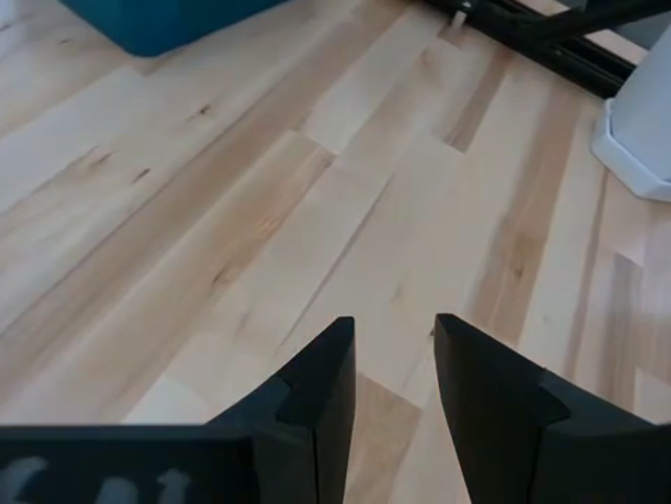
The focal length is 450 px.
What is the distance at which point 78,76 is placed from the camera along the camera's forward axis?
13.18 inches

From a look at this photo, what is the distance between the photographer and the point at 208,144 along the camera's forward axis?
0.329 meters

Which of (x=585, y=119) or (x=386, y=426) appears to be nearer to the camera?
(x=386, y=426)

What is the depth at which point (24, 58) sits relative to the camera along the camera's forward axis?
331mm

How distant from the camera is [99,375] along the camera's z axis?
9.00 inches

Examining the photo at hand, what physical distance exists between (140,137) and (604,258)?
1.218ft

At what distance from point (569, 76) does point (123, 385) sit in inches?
21.34

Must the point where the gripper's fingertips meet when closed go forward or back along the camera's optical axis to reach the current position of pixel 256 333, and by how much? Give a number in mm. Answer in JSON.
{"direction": "forward", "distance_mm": 151}

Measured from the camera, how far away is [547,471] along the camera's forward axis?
55mm

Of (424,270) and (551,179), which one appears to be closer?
(424,270)

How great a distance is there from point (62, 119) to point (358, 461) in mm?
289

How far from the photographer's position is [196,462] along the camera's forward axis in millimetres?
35

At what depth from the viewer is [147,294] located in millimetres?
257

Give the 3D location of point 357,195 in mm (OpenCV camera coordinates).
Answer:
(16, -42, 337)

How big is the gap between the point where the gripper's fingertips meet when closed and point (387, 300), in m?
0.186

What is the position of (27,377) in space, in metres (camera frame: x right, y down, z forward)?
(-0.149, 0.060, 0.221)

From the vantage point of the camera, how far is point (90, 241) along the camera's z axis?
10.50 inches

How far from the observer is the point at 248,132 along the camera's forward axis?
13.57 inches

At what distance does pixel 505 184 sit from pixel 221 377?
283mm

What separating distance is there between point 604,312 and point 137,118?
14.64 inches

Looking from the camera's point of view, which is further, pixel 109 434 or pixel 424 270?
pixel 424 270

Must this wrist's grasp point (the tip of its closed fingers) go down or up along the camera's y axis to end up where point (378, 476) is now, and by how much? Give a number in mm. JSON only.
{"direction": "down", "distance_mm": 96}

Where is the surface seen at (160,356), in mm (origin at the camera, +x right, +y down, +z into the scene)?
(-92, 55, 240)

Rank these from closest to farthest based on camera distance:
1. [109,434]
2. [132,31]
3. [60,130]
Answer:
1. [109,434]
2. [60,130]
3. [132,31]

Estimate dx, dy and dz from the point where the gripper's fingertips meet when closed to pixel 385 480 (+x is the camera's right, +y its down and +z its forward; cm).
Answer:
(1.2, 9.9, 12.3)

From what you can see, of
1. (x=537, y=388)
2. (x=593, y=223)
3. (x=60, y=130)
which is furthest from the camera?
(x=593, y=223)

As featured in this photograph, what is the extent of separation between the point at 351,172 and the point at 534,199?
6.48 inches
